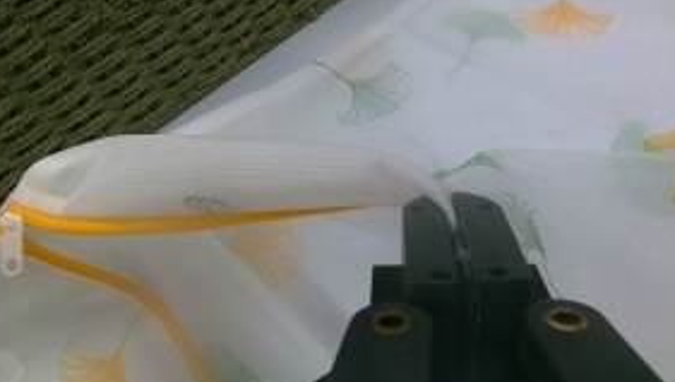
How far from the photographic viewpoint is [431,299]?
0.081m

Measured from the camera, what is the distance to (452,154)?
25.7cm

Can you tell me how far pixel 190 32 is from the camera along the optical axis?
1.061ft

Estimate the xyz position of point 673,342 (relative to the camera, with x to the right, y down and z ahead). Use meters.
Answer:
(0.125, 0.056, 0.178)

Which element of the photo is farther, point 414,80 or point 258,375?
point 414,80

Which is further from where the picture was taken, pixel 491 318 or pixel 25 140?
pixel 25 140

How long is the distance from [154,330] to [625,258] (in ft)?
0.681

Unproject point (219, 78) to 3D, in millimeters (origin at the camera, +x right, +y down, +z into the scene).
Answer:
(-73, -71, 344)

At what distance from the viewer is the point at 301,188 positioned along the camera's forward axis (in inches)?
6.61

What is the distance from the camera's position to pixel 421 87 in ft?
0.955

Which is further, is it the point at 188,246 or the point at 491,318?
the point at 188,246

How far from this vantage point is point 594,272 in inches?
7.93

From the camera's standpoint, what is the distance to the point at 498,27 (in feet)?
0.998

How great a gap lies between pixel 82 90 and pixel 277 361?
0.191m

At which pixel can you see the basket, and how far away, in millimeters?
[75, 63], 299 millimeters

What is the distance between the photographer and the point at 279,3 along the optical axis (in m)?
0.344

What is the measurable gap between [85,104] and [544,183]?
25.1 centimetres

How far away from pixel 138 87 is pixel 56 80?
41mm
